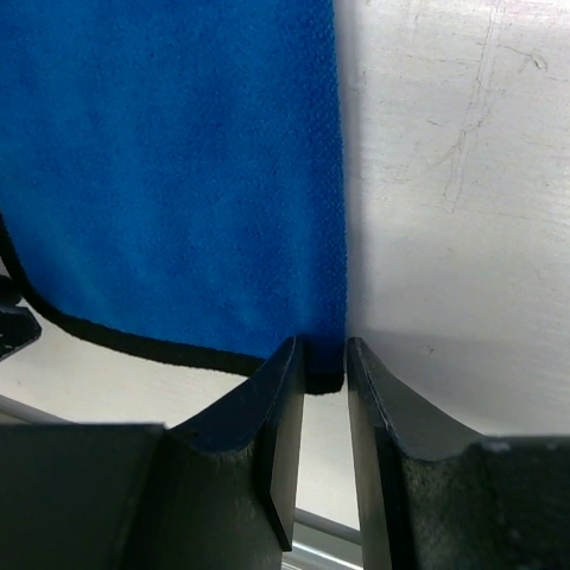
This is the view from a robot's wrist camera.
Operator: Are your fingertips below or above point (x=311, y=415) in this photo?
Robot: The fingertips appear above point (x=311, y=415) in the photo.
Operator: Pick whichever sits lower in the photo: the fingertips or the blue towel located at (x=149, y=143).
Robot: The fingertips are lower in the photo.
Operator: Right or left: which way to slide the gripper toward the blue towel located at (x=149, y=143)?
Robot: Left, that's it.
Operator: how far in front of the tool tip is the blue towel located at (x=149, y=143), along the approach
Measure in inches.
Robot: Approx. 1.5 inches.
